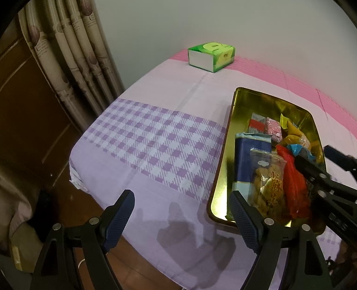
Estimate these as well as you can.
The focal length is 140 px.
In camera coordinates, the table located at <156, 144> has a depth of twenty-four centimetres.
Relative to the camera, the red packet located at <294, 183> sits at a depth of fourteen centimetres.
The camera sees the gold metal tin located at <250, 100> at a depth of twenty-five centimetres.
The vector from the table located at <156, 144> to the green tissue box located at <211, 55> has a length of twenty-nine centimetres.
The scene depth at the green tissue box located at <211, 55> is thirty-three centimetres.
